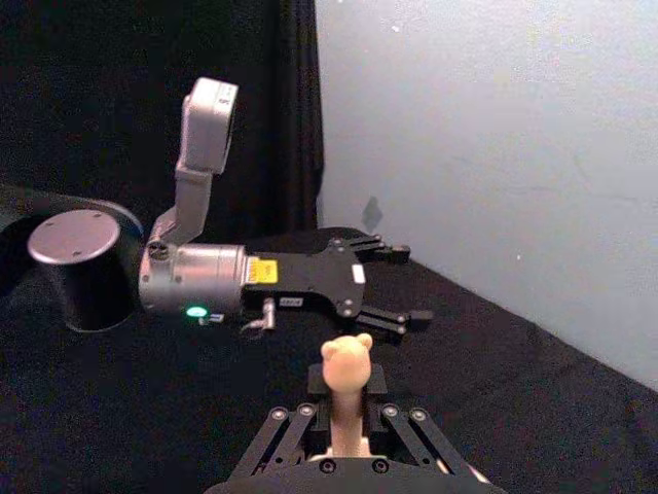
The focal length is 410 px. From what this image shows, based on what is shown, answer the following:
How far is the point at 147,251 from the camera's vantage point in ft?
0.959

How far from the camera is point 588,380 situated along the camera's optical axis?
0.411 meters

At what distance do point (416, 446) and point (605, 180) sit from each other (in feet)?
1.377

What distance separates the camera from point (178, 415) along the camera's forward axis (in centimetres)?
36.0

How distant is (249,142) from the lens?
2.949 ft

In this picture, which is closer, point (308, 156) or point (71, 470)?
point (71, 470)

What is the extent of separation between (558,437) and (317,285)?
246 millimetres

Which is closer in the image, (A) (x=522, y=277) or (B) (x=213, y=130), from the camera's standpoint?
(B) (x=213, y=130)

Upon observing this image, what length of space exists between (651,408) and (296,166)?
745 mm

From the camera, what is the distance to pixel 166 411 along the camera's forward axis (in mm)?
364

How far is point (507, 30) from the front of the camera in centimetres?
48.5

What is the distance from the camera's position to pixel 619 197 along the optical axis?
40.7cm

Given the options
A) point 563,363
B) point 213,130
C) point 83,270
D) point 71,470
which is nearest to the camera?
point 213,130

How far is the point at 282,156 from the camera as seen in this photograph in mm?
928

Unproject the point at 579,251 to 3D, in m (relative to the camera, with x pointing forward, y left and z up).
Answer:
(0.454, -0.286, -0.005)

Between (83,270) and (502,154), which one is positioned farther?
(502,154)

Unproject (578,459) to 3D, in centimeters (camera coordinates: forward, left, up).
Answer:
(32.3, -20.3, -17.1)

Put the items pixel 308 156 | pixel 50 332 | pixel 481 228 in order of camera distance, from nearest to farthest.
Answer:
pixel 50 332 < pixel 481 228 < pixel 308 156

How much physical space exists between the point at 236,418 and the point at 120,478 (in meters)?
0.097

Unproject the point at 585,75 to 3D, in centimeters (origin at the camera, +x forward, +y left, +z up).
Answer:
(41.7, -26.9, 17.8)

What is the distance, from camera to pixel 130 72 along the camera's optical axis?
2.489 ft

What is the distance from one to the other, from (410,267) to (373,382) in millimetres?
553

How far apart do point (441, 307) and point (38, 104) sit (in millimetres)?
764
